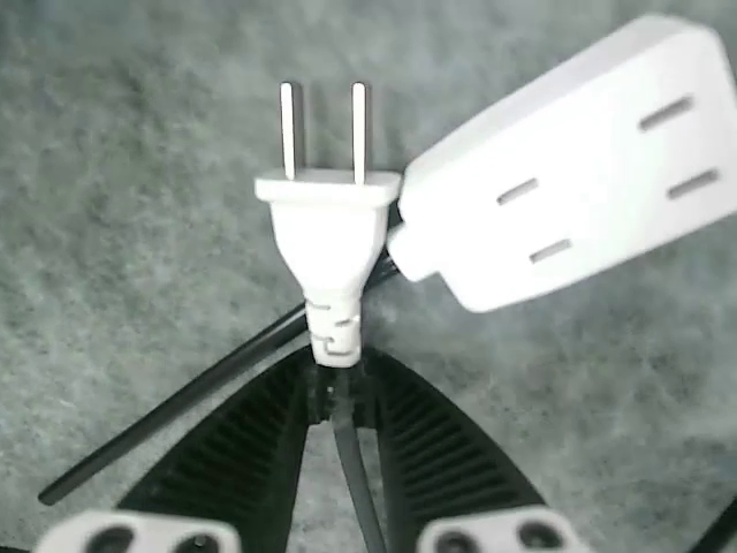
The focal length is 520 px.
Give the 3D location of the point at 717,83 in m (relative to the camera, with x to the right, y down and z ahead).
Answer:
(0.053, -0.028, 0.078)

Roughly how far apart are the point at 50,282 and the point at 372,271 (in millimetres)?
75

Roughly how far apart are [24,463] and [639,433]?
0.558 feet

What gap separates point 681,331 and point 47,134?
14.5 cm

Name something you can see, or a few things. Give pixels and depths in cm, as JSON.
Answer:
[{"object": "white outlet block", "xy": [576, 160], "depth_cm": 8.6}, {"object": "white two-prong plug", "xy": [327, 220], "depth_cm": 9.2}]

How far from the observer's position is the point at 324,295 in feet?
0.33

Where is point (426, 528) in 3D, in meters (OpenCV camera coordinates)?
(0.010, 0.039, 0.079)

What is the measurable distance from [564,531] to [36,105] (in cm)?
11.8

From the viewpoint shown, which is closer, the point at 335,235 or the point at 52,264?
the point at 335,235

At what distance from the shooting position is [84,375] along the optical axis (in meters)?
0.13

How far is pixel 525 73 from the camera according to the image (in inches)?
3.82

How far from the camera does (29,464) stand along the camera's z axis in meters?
0.15

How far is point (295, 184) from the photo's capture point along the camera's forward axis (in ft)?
0.29

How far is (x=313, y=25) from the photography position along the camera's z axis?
0.308 feet

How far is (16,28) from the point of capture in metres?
0.10

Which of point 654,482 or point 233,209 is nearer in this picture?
point 233,209

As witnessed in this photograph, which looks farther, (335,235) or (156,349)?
(156,349)

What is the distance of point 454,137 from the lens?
0.325 ft
